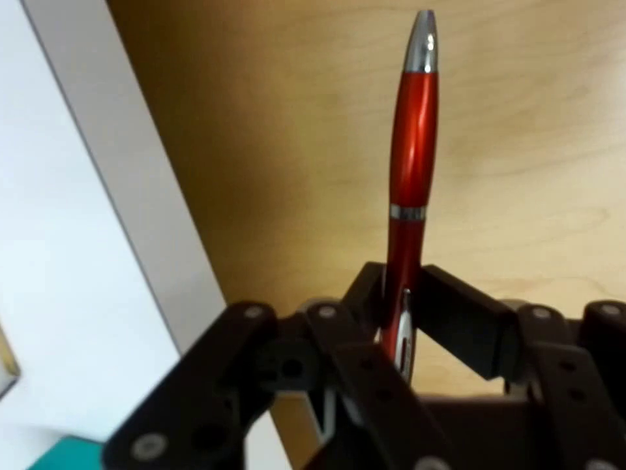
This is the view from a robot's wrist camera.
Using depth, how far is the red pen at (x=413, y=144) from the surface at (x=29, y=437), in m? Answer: 0.274m
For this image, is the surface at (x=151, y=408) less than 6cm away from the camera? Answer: no
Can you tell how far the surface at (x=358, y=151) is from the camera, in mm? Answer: 288mm
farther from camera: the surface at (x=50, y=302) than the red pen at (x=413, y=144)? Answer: yes
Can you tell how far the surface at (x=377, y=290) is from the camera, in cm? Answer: 14.1cm
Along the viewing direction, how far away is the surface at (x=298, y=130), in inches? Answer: 11.7in
